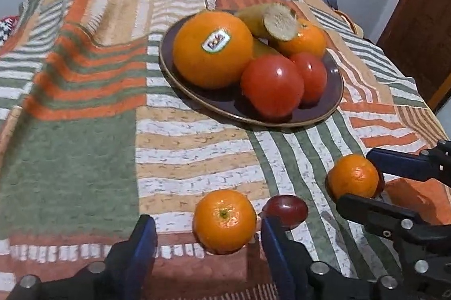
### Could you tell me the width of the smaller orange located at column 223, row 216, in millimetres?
34 mm

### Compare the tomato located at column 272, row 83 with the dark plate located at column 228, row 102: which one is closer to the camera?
the tomato

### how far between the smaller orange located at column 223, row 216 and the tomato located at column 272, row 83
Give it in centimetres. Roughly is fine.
10 cm

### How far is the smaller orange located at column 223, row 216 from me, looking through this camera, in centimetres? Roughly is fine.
12 cm

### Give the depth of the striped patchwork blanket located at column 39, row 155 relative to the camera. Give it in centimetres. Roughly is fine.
15 cm

